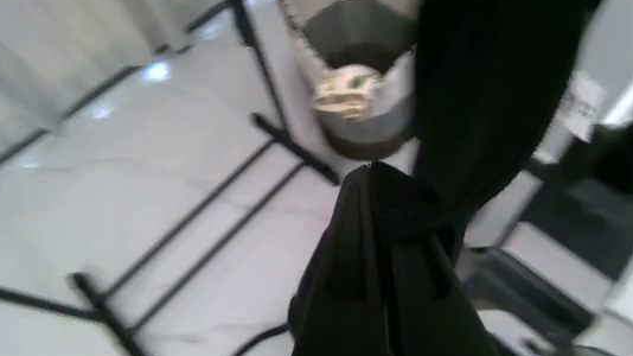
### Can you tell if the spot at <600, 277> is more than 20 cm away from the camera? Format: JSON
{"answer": true}

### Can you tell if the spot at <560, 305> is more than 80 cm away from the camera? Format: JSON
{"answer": false}

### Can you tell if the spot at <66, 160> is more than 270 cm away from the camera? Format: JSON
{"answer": false}

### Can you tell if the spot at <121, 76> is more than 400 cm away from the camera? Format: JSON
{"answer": false}

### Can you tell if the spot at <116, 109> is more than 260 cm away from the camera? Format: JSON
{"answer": false}

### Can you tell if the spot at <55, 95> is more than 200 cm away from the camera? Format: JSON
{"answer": false}

